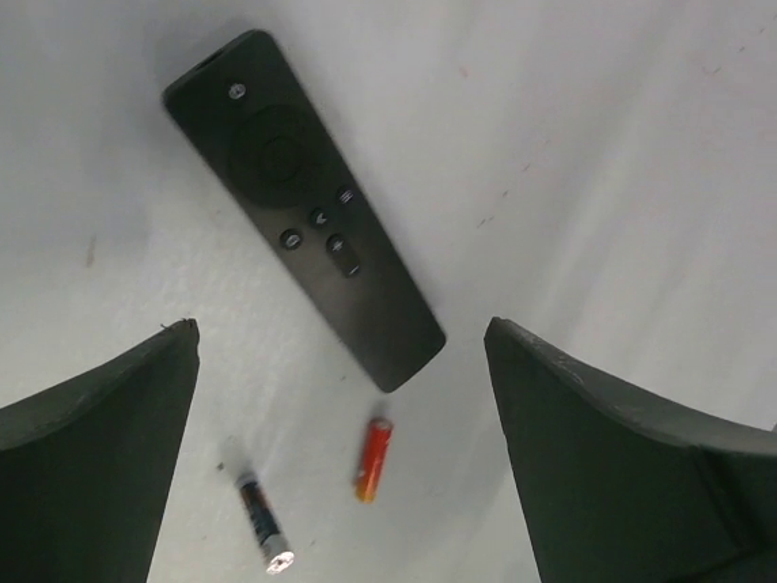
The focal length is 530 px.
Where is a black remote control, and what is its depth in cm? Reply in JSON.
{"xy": [241, 106], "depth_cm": 15.6}
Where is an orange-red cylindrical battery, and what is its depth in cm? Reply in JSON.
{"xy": [379, 430], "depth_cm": 24.3}
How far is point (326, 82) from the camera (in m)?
0.177
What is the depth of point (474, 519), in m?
0.322
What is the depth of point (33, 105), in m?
0.141
